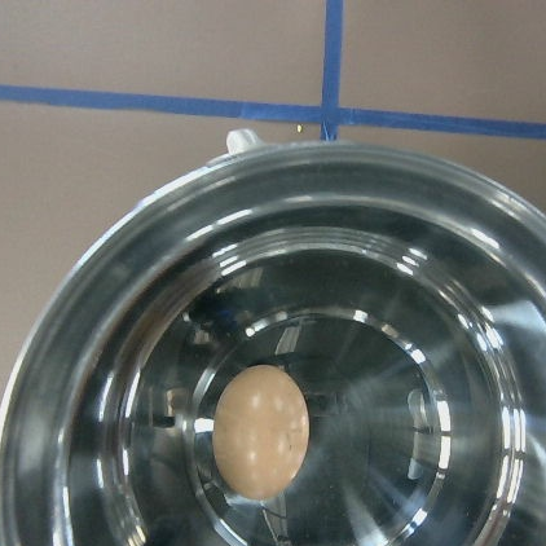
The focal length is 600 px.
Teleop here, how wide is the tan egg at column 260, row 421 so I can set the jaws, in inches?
~1.8 in
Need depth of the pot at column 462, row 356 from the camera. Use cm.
~29.2 cm
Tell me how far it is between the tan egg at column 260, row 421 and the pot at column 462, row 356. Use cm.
~10.2 cm
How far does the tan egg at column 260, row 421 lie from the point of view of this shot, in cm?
~27.9 cm
